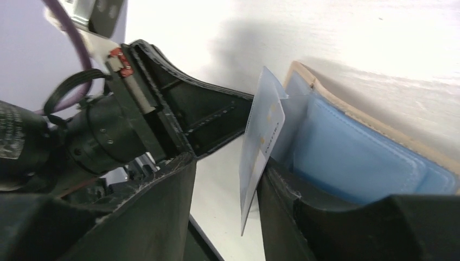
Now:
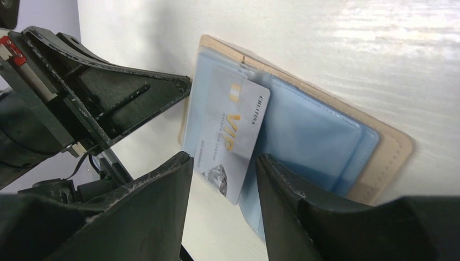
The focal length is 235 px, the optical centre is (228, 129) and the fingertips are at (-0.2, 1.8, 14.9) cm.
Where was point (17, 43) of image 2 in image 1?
[127, 55]
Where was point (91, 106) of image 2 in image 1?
[180, 121]
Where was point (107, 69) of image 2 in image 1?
[202, 86]
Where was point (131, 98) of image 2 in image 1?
[218, 117]
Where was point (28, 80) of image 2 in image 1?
[131, 92]
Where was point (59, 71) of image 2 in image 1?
[157, 85]
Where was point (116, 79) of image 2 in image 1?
[206, 96]
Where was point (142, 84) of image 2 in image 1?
[230, 104]
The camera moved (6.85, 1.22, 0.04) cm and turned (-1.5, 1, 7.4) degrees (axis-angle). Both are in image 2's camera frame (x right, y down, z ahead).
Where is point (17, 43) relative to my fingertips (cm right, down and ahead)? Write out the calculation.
Match in image 1: (127, 55)
Lens distortion: small
Without the rotation = (127, 55) rotated by (1.5, -1, -7.4) degrees = (112, 62)
Shift in x = 112 − 17 = 95 px
Pixels from centre = 112 − 228 = -116 px
Depth = (focal length × move right − pixels from centre × move ahead) / shift = (235 × 6.85 − (-116) × 0.04) / 95 = (1609.75 − (-4.64)) / 95 = 1614.39 / 95 = 17.0 cm
Right of the camera ≈ -15.5 cm
Down from the camera ≈ -6.3 cm
From the fingertips = (right, down, depth) − fingertips = (-15.5, -6.3, 17.0) − (-0.2, 1.8, 14.9) = (-15.3, -8.1, 2.1) cm
Between the fingers? no
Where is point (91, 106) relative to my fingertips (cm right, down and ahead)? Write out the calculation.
Match in image 1: (180, 121)
Lens distortion: small
Without the rotation = (180, 121) rotated by (1.5, -1, -7.4) degrees = (175, 121)
Shift in x = 175 − 91 = 84 px
Pixels from centre = 175 − 228 = -53 px
Depth = (focal length × move right − pixels from centre × move ahead) / shift = (235 × 6.85 − (-53) × 0.04) / 84 = (1609.75 − (-2.12)) / 84 = 1611.87 / 84 = 19.2 cm
Right of the camera = (x − centre x) × depth / focal length = (91 − 228) × 19.2 / 235 = -11.2 cm
Down from the camera = (y − centre y) × depth / focal length = (106 − 129) × 19.2 / 235 = -1.9 cm
From the fingertips = (right, down, depth) − fingertips = (-11.2, -1.9, 19.2) − (-0.2, 1.8, 14.9) = (-11.0, -3.7, 4.3) cm
Between the fingers? no
